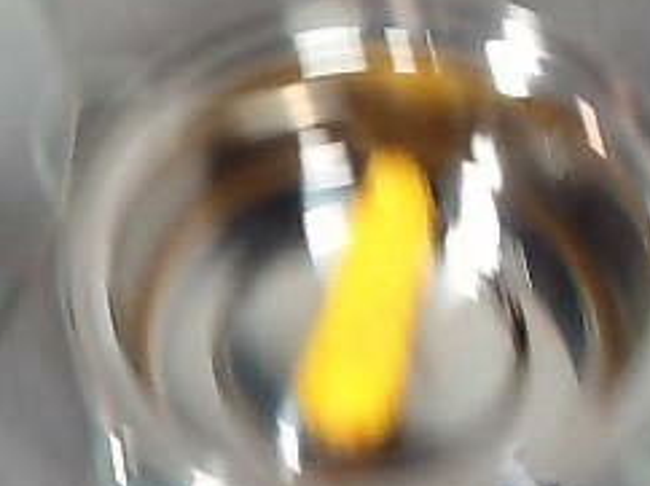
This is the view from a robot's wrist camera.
The yellow corn at (369, 307) — real length? Use a full sentence.
Based on the photo, the length of the yellow corn at (369, 307) is estimated at 136 mm.
Could you tell me the width of the yellow corn at (369, 307)? Use a full sentence.
To fit around the yellow corn at (369, 307), the fingers should spread 41 mm.
Depth reading at the yellow corn at (369, 307)? Use a full sentence.
The estimated depth of the yellow corn at (369, 307) from the camera is 492 mm.
